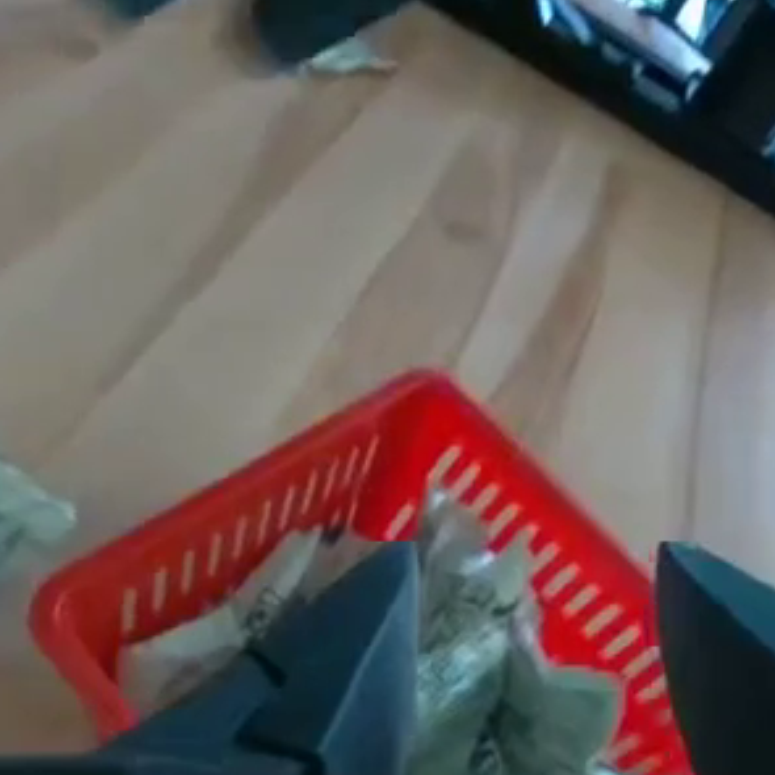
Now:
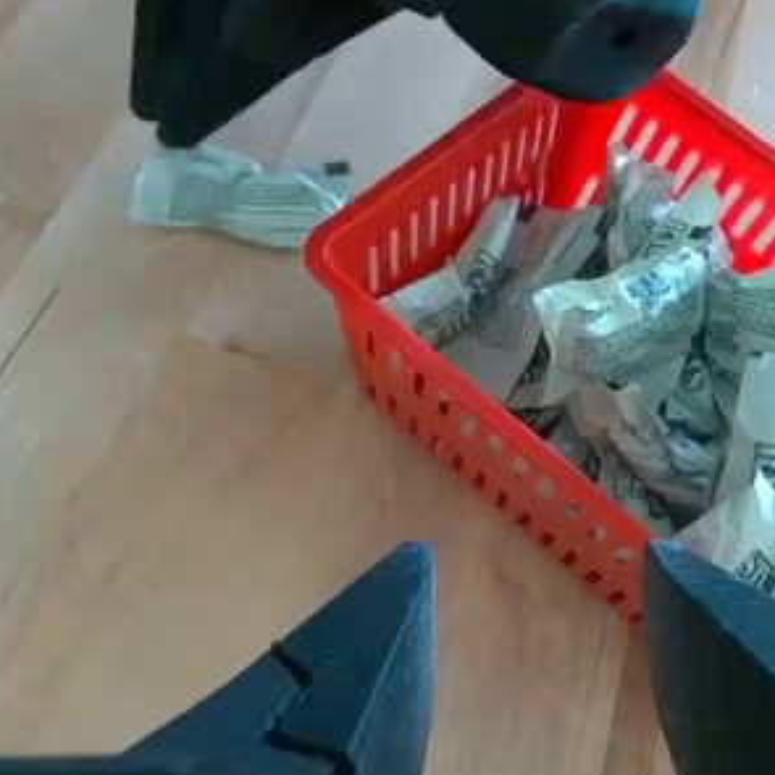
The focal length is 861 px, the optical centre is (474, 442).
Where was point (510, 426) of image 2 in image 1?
out of view
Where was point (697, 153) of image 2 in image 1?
[514, 502]
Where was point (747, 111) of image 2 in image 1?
[578, 447]
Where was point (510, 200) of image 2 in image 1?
[311, 532]
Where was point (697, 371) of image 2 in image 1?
[489, 754]
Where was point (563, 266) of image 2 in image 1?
hidden
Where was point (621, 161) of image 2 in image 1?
[438, 499]
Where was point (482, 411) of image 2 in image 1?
out of view
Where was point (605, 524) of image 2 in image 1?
out of view
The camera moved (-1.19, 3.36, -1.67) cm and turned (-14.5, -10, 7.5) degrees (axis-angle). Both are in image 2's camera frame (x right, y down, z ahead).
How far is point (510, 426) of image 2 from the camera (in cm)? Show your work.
In image 1: out of view, so can't triangulate
Depth: about 16.2 cm
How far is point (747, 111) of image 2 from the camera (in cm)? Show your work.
In image 1: (578, 447)
Lens distortion: small
Corrected for the turn = (578, 447) rotated by (14.5, 10, -7.5) degrees = (727, 195)
Shift in y = 195 - 111 = 84 px
Pixels from centre = 195 - 442 = -247 px
Depth = (focal length * move down - pixels from centre * move ahead) / shift = (861 * 3.36 - (-247) * (-1.67)) / 84 = (2892.96 - 412.49) / 84 = 2480.47 / 84 = 29.5 cm
